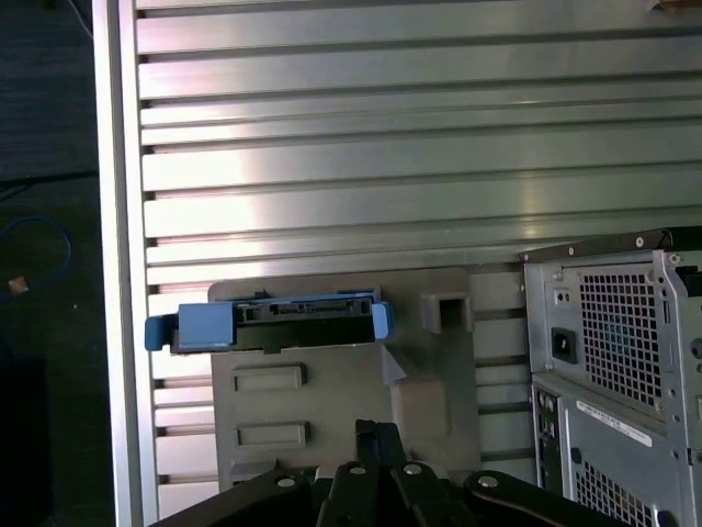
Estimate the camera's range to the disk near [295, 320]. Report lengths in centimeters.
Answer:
21 centimeters.
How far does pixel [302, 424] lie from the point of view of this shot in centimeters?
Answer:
35 centimeters.
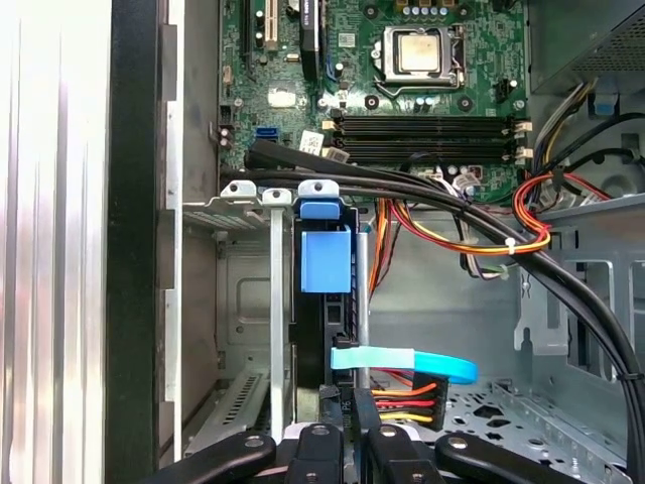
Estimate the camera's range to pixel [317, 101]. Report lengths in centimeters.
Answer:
31 centimeters.
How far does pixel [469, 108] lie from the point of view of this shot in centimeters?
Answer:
32 centimeters.
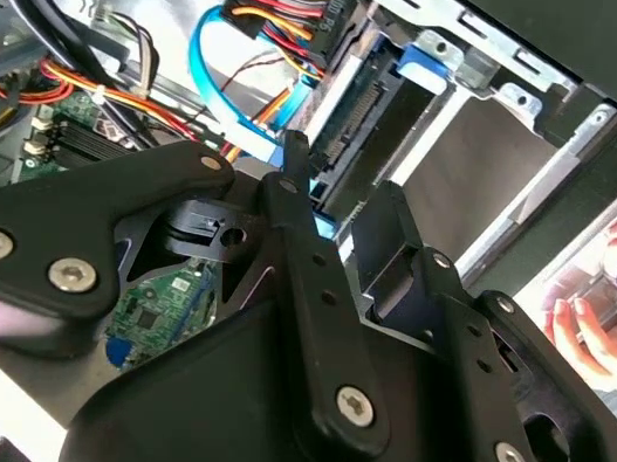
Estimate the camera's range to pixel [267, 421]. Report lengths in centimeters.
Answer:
7 centimeters.
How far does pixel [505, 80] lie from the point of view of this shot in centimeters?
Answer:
16 centimeters.
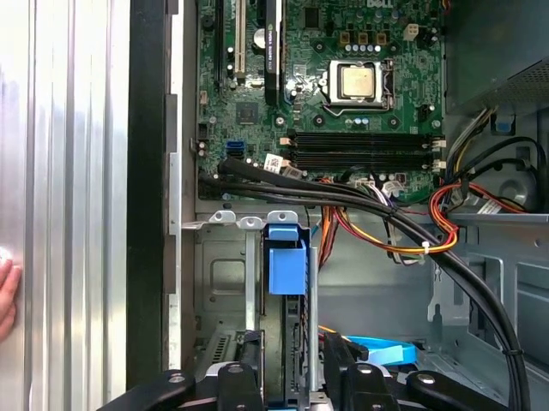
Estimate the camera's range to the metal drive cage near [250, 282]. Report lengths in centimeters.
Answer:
20 centimeters.
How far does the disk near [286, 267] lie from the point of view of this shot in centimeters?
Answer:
19 centimeters.
